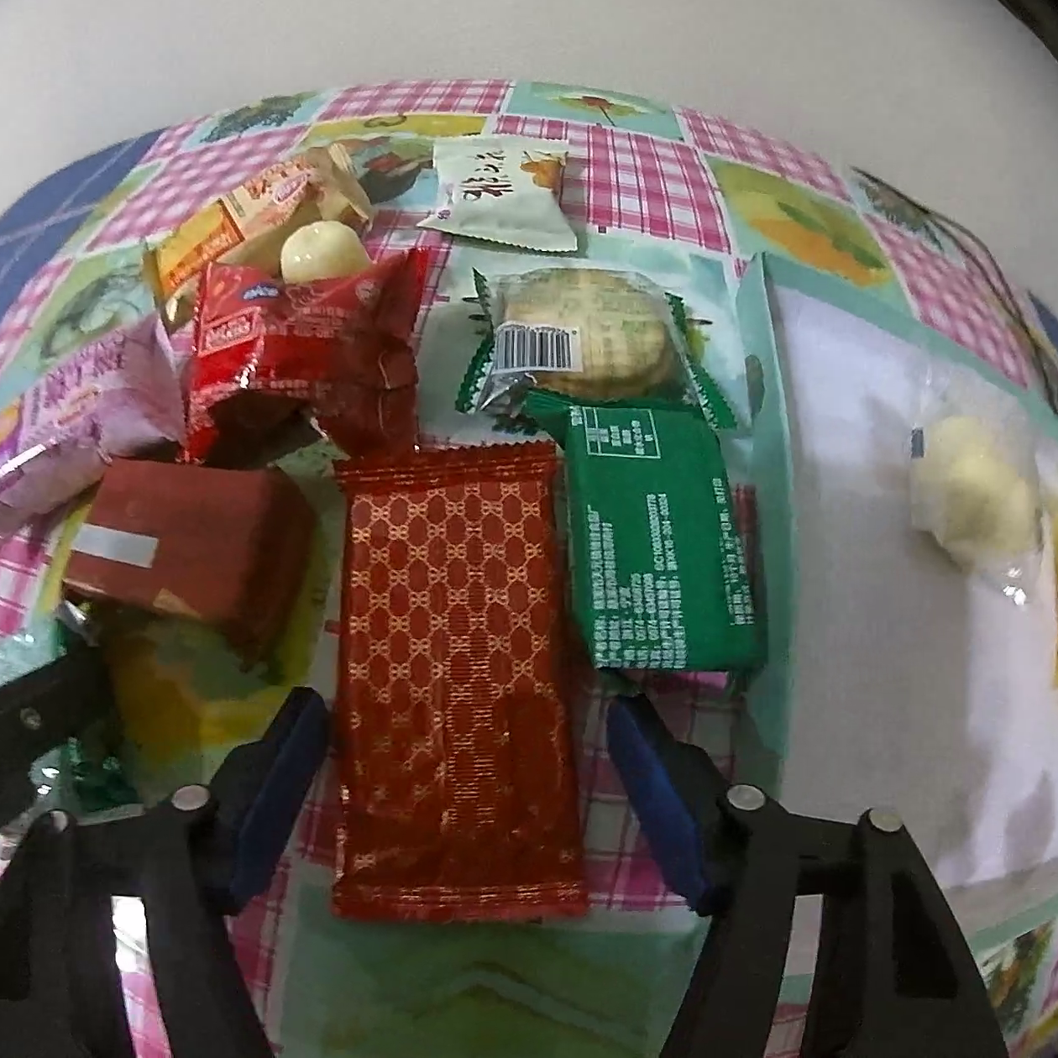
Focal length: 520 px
In the camera image, is it false that the green packet @ column 660, row 582 isn't on the red Kiss packet @ column 459, row 794's right?
(a) no (b) yes
(b)
Suppose an object were set at the exact midpoint of the red Kiss packet @ column 459, row 794 and the green packet @ column 660, row 582. Would it show up left of the red Kiss packet @ column 459, row 794 in the image?
(a) no (b) yes
(a)
